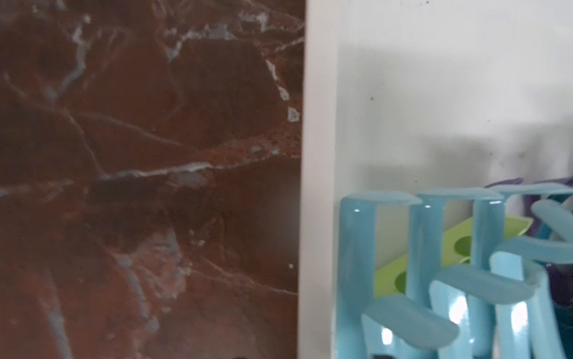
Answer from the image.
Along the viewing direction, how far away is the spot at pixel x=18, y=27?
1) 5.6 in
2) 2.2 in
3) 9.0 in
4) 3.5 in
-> 1) 5.6 in
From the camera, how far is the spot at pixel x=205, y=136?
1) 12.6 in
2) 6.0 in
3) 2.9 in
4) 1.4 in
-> 2) 6.0 in
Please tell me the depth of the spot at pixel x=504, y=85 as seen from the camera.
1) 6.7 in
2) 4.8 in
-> 1) 6.7 in
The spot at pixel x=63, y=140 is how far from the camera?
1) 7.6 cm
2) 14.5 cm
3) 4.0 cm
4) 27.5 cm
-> 2) 14.5 cm
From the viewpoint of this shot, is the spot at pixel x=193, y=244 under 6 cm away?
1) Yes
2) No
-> 2) No
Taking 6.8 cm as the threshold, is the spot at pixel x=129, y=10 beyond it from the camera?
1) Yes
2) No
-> 1) Yes
